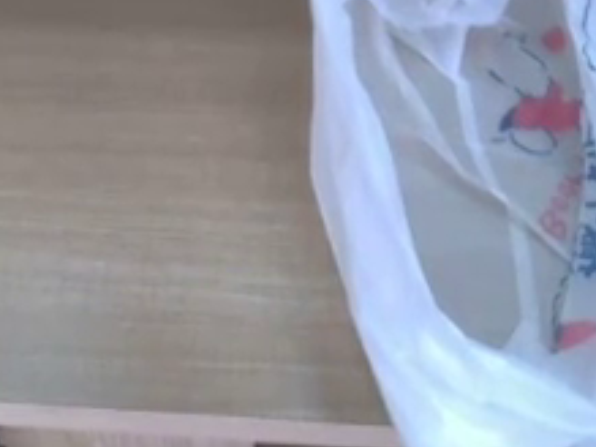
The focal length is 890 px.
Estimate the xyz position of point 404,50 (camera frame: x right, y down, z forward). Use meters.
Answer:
(0.064, -0.106, 0.583)

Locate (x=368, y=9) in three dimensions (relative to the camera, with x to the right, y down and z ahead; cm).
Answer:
(4.1, -12.9, 56.9)

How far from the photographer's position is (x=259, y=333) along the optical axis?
0.467 metres

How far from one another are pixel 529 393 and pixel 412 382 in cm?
4.8

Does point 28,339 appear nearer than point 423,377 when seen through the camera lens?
No

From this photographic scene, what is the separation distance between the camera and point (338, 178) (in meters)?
0.423

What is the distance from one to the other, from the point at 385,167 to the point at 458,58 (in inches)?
8.28

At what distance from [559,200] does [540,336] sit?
3.61 inches

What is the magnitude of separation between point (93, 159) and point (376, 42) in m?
0.188

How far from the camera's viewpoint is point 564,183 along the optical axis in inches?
21.21

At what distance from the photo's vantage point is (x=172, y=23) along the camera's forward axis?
60.1cm

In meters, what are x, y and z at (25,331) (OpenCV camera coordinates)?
(-0.141, 0.056, 0.454)

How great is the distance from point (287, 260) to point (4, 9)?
26.7 cm

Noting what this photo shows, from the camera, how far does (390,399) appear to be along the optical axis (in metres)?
0.407

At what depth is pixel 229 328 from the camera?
46.8 cm

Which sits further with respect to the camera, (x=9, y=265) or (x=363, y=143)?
(x=9, y=265)

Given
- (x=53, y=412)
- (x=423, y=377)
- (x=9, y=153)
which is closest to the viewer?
(x=423, y=377)

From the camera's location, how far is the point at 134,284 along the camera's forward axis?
47.7cm

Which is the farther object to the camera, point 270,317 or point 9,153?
point 9,153

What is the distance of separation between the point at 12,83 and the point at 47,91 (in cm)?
2.4

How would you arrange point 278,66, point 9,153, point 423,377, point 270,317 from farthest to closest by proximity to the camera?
1. point 278,66
2. point 9,153
3. point 270,317
4. point 423,377

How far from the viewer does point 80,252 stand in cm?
48.6

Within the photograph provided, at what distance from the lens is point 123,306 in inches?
18.42
